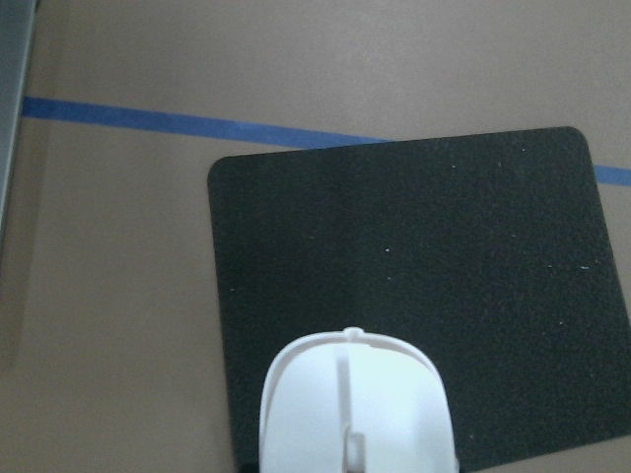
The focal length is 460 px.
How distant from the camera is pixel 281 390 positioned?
149 millimetres

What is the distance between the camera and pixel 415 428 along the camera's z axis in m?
0.148

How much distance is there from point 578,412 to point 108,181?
0.816 ft

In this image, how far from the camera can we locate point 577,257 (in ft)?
0.768

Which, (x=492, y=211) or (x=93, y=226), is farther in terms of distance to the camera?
(x=492, y=211)

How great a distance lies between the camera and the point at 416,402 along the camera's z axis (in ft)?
0.497

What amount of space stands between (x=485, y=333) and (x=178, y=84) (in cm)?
19.2

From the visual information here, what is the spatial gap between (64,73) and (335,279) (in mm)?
161

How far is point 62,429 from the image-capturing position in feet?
0.630

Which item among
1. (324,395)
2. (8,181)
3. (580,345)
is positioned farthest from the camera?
(580,345)

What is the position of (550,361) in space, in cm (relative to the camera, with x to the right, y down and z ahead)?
(11.5, 6.0, 22.3)

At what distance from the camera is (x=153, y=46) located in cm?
22.4

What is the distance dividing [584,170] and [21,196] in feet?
0.911

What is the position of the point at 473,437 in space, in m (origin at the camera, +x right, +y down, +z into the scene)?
(0.074, 0.093, 0.213)

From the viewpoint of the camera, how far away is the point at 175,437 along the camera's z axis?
0.646ft

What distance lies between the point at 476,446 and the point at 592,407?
0.063 m

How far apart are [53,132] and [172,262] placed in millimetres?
82

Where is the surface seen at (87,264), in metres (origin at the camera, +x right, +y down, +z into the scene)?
(-0.102, 0.012, 0.204)

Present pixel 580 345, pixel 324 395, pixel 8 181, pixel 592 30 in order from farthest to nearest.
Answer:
pixel 592 30 → pixel 580 345 → pixel 8 181 → pixel 324 395

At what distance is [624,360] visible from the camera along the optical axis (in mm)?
229

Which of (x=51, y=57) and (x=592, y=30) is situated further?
(x=592, y=30)

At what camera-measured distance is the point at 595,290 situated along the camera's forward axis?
0.233 metres

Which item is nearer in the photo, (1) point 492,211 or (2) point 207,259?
(2) point 207,259
